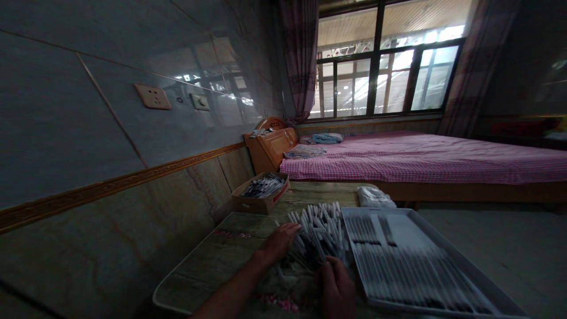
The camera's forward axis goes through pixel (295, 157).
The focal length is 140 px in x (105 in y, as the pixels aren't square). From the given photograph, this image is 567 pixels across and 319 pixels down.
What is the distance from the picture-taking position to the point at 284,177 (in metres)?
0.768

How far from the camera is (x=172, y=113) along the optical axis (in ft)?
1.775

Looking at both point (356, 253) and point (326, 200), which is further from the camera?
point (326, 200)

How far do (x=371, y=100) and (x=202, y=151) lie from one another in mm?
2704

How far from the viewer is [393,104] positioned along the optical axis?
4.653 metres

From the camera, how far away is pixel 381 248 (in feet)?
1.276

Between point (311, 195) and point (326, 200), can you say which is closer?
point (326, 200)

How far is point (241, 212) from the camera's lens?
2.033 ft

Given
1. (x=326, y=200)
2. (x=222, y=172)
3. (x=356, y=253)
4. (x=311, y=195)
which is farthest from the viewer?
(x=222, y=172)

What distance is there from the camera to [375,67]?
212.0cm

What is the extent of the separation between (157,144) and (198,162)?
0.195m

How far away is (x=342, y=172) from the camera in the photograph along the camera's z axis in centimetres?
100.0

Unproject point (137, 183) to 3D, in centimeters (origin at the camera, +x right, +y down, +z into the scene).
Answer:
(-49.1, 10.7, 43.5)

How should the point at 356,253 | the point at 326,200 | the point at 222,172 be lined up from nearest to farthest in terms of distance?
the point at 356,253, the point at 326,200, the point at 222,172

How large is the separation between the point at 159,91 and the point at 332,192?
0.906 m

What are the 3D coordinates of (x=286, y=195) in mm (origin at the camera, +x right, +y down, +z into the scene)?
(-39, 262, 729)

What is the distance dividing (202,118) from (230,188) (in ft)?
1.790

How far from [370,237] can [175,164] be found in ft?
2.520

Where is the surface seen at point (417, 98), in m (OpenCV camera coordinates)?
(3.152, -2.012, 3.577)

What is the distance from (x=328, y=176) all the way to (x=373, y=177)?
30.4 centimetres

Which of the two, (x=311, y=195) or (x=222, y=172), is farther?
(x=222, y=172)

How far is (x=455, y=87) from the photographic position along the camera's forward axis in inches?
76.06

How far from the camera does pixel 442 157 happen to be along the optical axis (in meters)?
1.008
